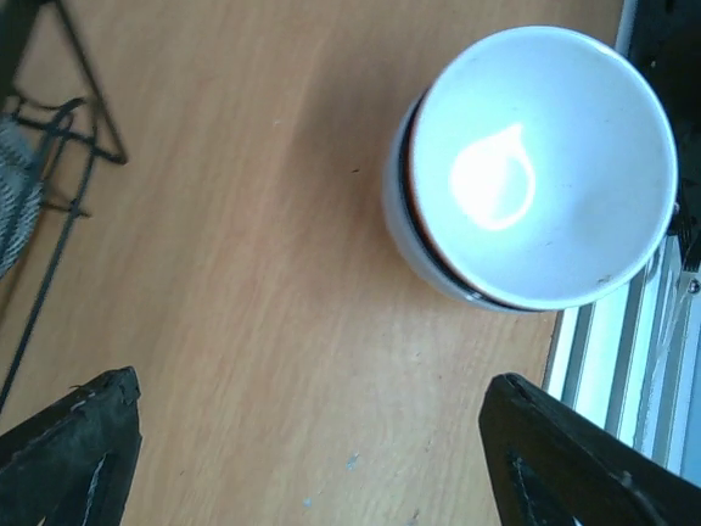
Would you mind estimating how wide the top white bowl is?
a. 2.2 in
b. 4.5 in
b.
